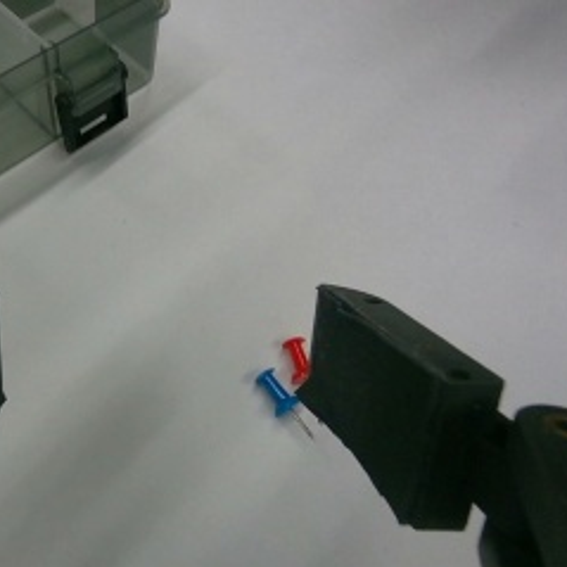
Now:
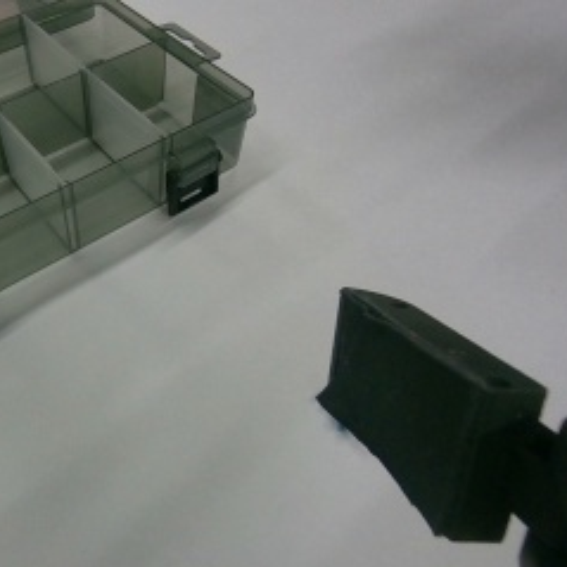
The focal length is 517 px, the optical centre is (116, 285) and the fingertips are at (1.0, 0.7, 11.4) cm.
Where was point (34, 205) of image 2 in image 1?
out of view
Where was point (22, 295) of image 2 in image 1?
out of view
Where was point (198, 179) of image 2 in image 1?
[99, 103]
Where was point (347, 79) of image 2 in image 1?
out of view
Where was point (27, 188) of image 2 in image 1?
out of view
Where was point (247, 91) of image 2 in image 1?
out of view
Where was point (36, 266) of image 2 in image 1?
out of view
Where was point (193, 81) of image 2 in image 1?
out of view
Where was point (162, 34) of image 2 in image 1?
out of view
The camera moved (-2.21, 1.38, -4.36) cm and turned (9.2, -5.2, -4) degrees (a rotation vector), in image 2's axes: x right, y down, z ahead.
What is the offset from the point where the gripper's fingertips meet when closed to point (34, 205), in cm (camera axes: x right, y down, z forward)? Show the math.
Match in image 1: out of view, so can't triangulate
Depth by eye ≈ 19.0 cm
Right of the camera = (x - centre x) × depth / focal length = (34 - 116) × 19.0 / 517 = -3.0 cm
Down from the camera = (y - centre y) × depth / focal length = (205 - 285) × 19.0 / 517 = -2.9 cm
From the fingertips = (right, down, depth) - fingertips = (-3.0, -2.9, 19.0) - (1.0, 0.7, 11.4) = (-4.0, -3.6, 7.6) cm
Between the fingers? no
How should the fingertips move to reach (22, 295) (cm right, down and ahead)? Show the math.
Match in image 1: out of view, so can't triangulate
Depth by eye ≈ 21.9 cm
Right of the camera = (x - centre x) × depth / focal length = (22 - 116) × 21.9 / 517 = -4.0 cm
Down from the camera = (y - centre y) × depth / focal length = (295 - 285) × 21.9 / 517 = 0.4 cm
From the fingertips = (right, down, depth) - fingertips = (-4.0, 0.4, 21.9) - (1.0, 0.7, 11.4) = (-5.0, -0.3, 10.5) cm
Between the fingers? no
